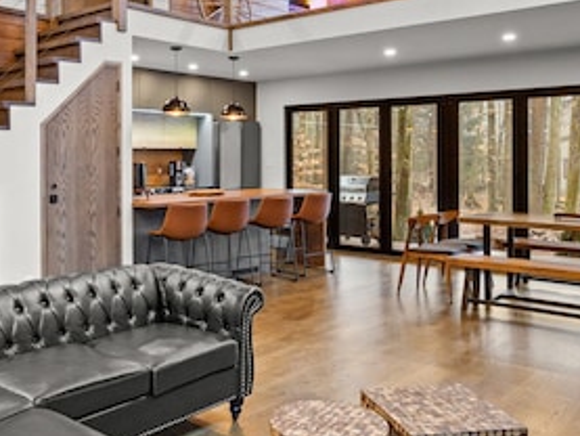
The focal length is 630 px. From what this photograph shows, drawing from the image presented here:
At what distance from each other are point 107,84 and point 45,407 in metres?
3.68

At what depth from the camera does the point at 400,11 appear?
233 inches

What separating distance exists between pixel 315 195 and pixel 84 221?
2812 mm

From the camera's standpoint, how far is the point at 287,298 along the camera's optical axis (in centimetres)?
620

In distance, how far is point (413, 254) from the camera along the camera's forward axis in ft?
21.0

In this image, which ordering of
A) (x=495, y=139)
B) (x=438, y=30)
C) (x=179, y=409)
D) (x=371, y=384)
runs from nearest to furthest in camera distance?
(x=179, y=409) → (x=371, y=384) → (x=438, y=30) → (x=495, y=139)

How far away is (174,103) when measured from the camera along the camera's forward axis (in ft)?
22.9

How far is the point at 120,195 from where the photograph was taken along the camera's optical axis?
18.3ft

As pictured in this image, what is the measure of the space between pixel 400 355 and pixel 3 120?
3632 mm

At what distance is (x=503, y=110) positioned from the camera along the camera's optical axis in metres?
8.18

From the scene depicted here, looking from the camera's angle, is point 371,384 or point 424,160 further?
point 424,160

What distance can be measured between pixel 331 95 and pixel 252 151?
1.46 metres

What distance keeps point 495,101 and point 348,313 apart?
3.96 metres

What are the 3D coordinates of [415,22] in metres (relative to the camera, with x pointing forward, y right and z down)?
(5.88, 1.11, -1.79)

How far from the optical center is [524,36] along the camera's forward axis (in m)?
6.74

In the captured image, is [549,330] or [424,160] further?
[424,160]

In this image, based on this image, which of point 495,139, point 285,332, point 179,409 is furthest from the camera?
point 495,139

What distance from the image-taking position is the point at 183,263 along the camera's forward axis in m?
6.61

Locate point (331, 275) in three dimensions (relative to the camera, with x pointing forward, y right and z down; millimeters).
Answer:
(7460, 435, 642)

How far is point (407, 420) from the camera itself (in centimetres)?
229

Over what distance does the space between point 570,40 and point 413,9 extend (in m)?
2.21

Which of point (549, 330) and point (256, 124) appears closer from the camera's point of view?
point (549, 330)

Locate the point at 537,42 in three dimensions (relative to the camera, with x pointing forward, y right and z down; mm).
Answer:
(7170, 2605, -1901)
